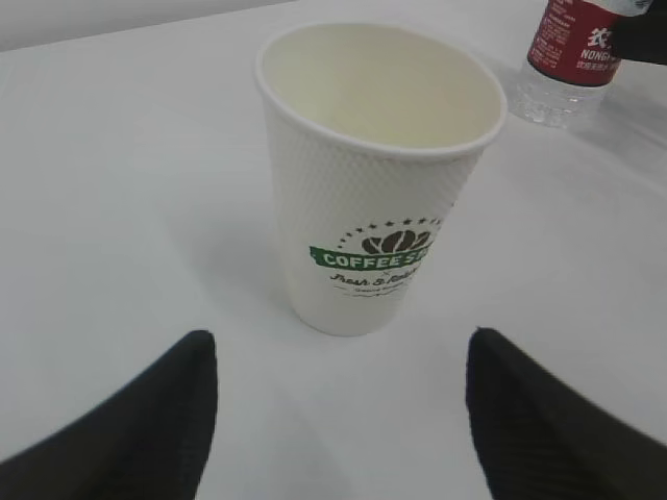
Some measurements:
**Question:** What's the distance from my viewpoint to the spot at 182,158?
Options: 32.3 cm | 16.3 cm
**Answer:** 32.3 cm

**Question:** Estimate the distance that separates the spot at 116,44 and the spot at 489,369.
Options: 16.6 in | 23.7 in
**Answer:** 16.6 in

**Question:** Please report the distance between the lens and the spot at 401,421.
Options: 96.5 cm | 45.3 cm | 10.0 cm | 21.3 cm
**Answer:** 21.3 cm

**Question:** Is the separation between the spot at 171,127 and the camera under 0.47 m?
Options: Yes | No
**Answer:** Yes

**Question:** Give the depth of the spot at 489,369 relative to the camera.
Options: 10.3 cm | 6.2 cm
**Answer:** 10.3 cm

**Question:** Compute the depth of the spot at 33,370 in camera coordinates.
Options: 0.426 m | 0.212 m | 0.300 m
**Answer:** 0.212 m

